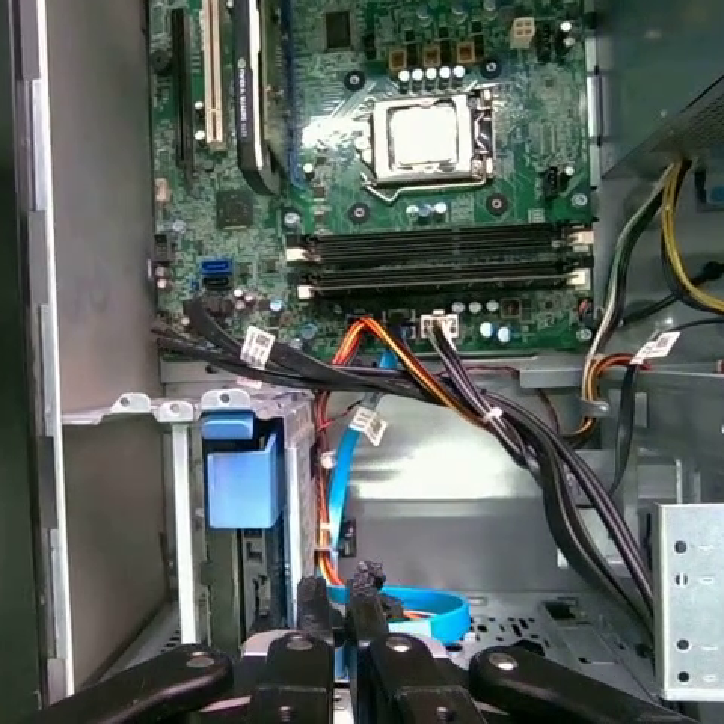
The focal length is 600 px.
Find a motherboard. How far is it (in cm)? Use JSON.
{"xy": [367, 157], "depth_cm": 33.3}
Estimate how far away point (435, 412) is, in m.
0.35
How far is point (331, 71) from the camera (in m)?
0.34
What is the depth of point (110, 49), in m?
0.30
